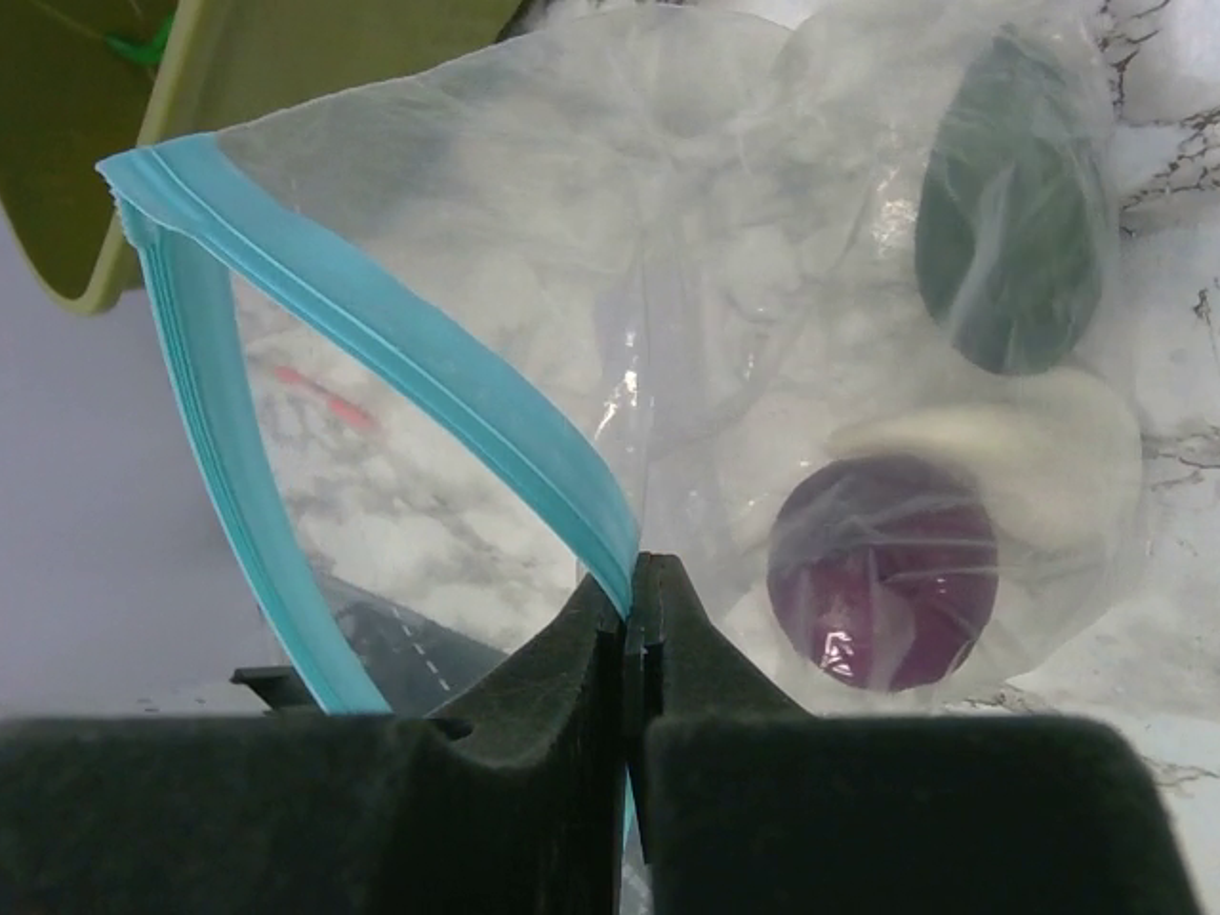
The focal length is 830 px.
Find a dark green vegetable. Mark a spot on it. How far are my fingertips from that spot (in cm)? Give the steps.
Where the fingertips would meet: at (638, 565), depth ≈ 14.9 cm
Dark green vegetable: at (1016, 223), depth ≈ 27.9 cm
Forward = object depth - fingertip depth = 27.9 - 14.9 = 13.0 cm
Right of the fingertips ≈ 12.2 cm
Down from the fingertips ≈ -9.9 cm
Total distance = √(forward² + right² + down²) = √(13.0² + 12.2² + (-9.9)²) = 20.4 cm
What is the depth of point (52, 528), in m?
0.657
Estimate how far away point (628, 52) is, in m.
0.362
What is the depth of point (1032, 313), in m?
0.283
